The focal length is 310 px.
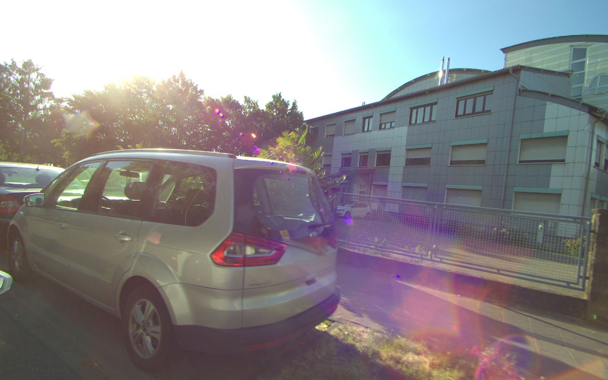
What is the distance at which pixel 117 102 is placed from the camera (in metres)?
28.2

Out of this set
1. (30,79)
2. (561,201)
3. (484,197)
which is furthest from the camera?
(30,79)

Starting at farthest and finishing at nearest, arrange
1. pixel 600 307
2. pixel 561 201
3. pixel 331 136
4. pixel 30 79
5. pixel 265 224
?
pixel 30 79, pixel 331 136, pixel 561 201, pixel 600 307, pixel 265 224

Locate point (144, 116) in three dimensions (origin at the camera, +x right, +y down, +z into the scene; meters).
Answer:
(-15.28, -7.48, 29.68)

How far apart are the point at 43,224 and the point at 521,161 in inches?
896

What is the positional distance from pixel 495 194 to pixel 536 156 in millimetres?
3053

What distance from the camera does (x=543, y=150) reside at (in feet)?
60.2

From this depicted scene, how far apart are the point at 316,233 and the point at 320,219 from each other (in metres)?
0.51

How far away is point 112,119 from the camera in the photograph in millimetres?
29164

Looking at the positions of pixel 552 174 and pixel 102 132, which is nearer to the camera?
pixel 552 174

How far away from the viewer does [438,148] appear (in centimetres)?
2401

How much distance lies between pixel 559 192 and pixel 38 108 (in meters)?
78.0

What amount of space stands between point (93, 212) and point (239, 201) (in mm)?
1965

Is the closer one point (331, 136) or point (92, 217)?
point (92, 217)

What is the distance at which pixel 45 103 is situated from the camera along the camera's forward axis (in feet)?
200

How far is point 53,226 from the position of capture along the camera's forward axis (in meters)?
3.35

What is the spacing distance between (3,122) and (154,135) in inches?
1046

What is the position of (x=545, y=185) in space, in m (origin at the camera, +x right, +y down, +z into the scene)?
(13.77, -0.73, 17.95)

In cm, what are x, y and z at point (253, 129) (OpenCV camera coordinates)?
(-586, -753, 3542)

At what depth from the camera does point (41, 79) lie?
5573 centimetres

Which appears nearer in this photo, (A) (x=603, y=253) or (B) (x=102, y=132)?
(A) (x=603, y=253)

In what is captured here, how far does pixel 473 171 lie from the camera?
21.6 meters

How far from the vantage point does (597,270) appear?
14.3ft
